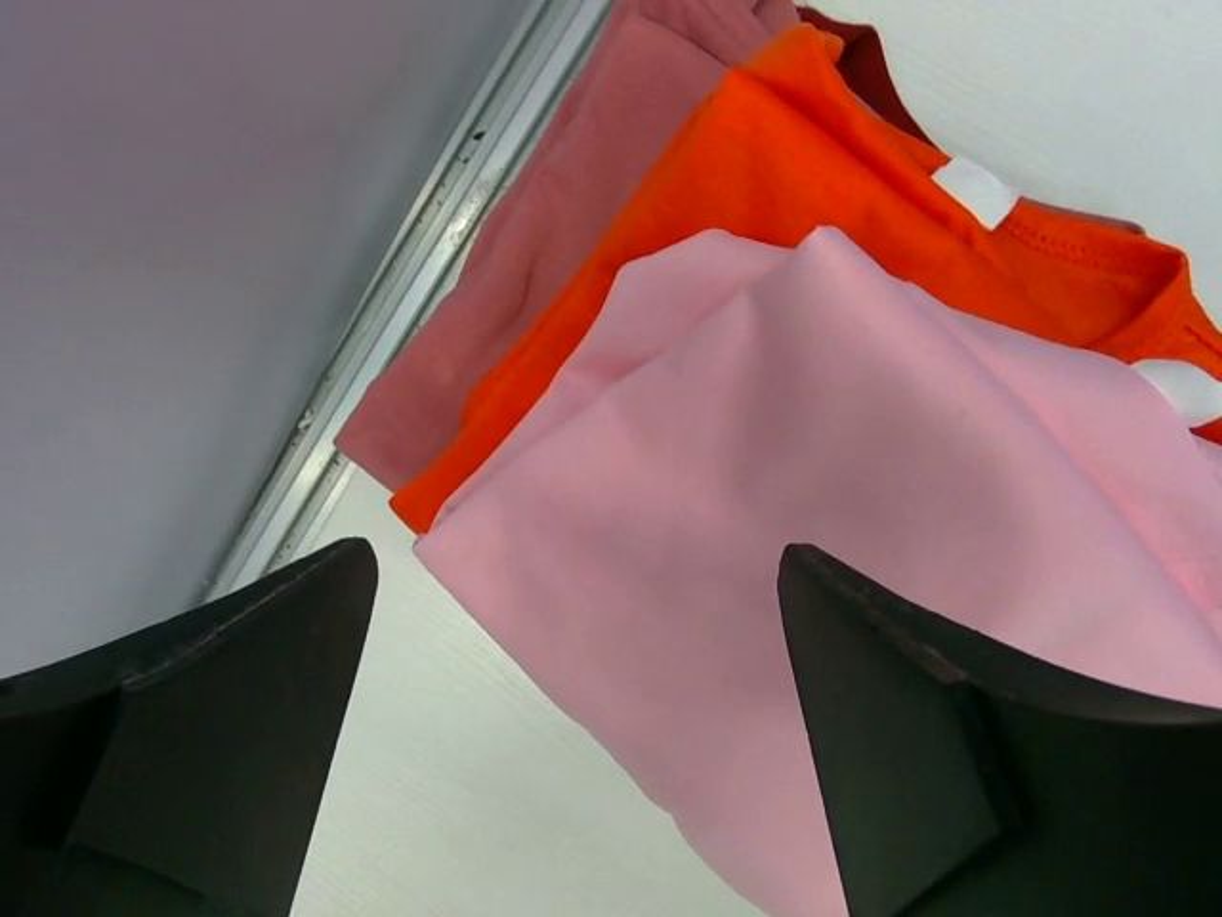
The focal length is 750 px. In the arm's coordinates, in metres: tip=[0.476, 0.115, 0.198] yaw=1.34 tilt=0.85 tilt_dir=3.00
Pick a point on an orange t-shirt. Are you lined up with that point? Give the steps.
Orange t-shirt: pixel (783, 157)
Where the gripper would land, going straight down: (607, 520)
Gap right in the image ~ 0.051 m
Gap up in the image ~ 0.110 m
Image right, in the arm's axes = (cos(yaw), sin(yaw)) = (cos(1.34), sin(1.34)) = (0.229, 0.973)
Image up, in the arm's axes = (-sin(yaw), cos(yaw)) = (-0.973, 0.229)
Move = gap right * image right + gap up * image up = 0.051 * (0.229, 0.973) + 0.110 * (-0.973, 0.229) = (-0.095, 0.075) m
Target = tip + move = (0.476, 0.115) + (-0.095, 0.075) = (0.381, 0.190) m
Length of the move = sqrt((-0.095)**2 + 0.075**2) = 0.121 m
Lined up (within 0.02 m)? 0.121 >= 0.02, so no
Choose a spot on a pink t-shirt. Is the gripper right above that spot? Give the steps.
Pink t-shirt: pixel (974, 428)
Where the gripper would land, going straight down: (607, 520)
Gap right in the image ~ 0.094 m
Gap up in the image ~ 0.026 m
Image right, in the arm's axes = (cos(yaw), sin(yaw)) = (cos(1.34), sin(1.34)) = (0.229, 0.973)
Image up, in the arm's axes = (-sin(yaw), cos(yaw)) = (-0.973, 0.229)
Move = gap right * image right + gap up * image up = 0.094 * (0.229, 0.973) + 0.026 * (-0.973, 0.229) = (-0.004, 0.097) m
Target = tip + move = (0.476, 0.115) + (-0.004, 0.097) = (0.472, 0.212) m
Length of the move = sqrt((-0.004)**2 + 0.097**2) = 0.097 m
Lined up (within 0.02 m)? 0.097 >= 0.02, so no
